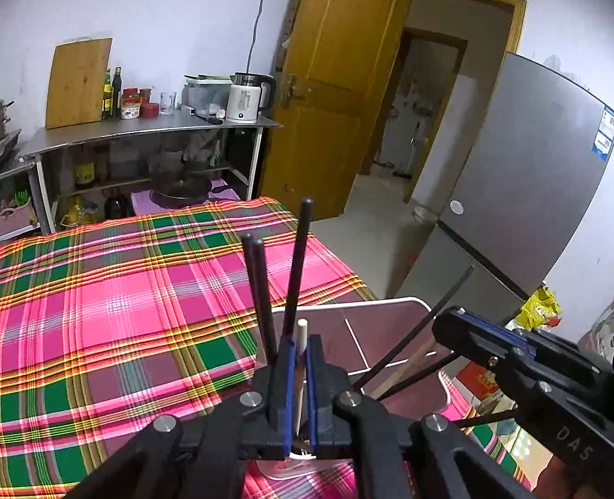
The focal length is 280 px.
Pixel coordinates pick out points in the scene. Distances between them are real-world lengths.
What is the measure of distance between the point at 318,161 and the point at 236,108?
2.364ft

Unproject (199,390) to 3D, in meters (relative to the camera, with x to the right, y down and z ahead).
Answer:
(-0.111, 0.144, 0.246)

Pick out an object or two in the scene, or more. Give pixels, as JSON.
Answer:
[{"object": "pale chopstick", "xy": [300, 367]}]

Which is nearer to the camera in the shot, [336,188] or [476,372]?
[476,372]

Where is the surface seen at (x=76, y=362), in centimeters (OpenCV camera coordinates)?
(-25.5, 11.9, 21.0)

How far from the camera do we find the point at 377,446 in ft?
0.183

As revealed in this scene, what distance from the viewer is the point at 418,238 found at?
2.328 meters

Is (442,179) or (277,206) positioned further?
(442,179)

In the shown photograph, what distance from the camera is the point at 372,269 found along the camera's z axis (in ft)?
5.756

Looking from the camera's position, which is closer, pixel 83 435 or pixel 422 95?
pixel 83 435

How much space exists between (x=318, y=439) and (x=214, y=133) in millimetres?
1533

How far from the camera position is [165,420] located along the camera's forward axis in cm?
6.1

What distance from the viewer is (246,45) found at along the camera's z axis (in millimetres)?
1270

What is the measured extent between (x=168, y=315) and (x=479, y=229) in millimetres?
1022

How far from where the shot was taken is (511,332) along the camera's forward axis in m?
0.117

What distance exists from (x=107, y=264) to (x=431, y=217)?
9.283 feet

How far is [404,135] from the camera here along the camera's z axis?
3481 millimetres

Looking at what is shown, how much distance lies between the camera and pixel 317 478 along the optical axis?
0.654 ft
